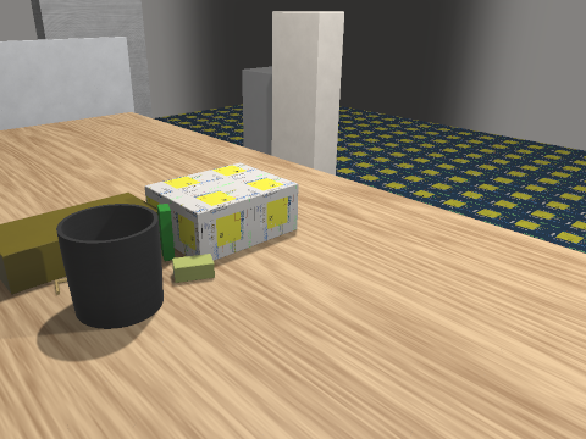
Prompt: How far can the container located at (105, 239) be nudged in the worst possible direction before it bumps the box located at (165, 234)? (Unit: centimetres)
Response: 5.6

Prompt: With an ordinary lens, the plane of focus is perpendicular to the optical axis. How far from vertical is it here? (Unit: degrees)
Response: 23

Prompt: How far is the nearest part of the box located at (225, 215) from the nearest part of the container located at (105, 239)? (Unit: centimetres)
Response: 7.2

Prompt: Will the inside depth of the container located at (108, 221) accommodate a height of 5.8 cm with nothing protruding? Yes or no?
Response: yes

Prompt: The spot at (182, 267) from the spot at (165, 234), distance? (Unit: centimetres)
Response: 6.8

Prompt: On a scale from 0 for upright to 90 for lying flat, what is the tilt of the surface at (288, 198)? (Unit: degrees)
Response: 0

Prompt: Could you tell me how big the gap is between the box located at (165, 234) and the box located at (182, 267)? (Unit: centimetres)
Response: 3.5

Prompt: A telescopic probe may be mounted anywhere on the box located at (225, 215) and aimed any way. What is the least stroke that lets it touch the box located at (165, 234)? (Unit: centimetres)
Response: 0.8

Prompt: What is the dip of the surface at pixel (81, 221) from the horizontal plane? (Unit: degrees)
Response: 89

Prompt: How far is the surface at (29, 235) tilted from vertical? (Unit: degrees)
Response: 90

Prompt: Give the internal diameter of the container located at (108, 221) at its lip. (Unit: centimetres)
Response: 9.9

